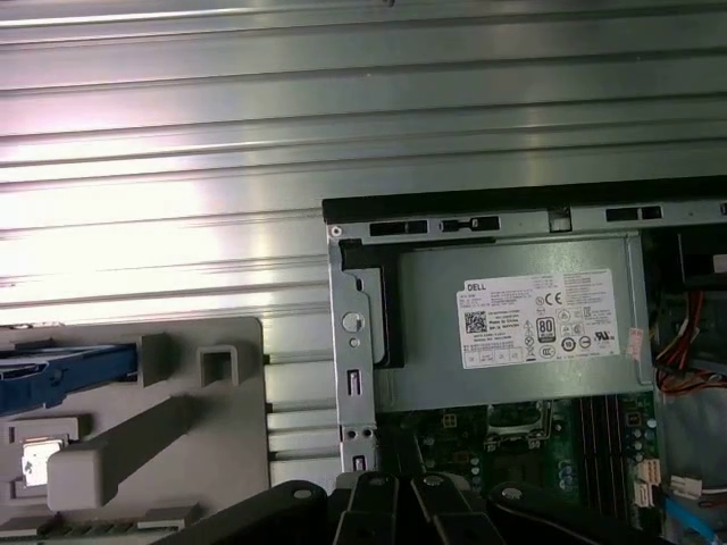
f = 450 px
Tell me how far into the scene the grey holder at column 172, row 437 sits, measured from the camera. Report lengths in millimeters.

335 mm

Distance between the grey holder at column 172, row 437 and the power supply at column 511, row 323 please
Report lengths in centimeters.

26.4 cm

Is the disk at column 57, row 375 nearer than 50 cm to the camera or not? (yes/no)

yes

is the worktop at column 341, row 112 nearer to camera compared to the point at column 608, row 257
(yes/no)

no

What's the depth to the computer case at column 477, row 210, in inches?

8.2 in

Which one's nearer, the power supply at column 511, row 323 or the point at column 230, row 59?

the power supply at column 511, row 323

